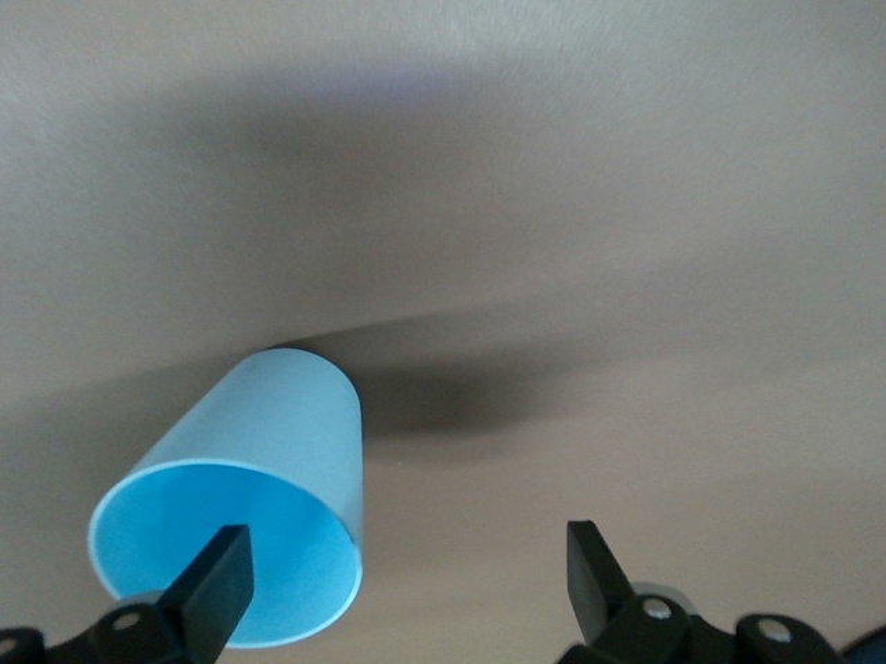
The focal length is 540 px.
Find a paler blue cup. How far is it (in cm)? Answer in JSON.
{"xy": [266, 453], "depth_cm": 15.0}
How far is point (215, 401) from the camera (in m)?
0.176
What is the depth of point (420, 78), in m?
0.169
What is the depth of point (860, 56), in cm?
16.8
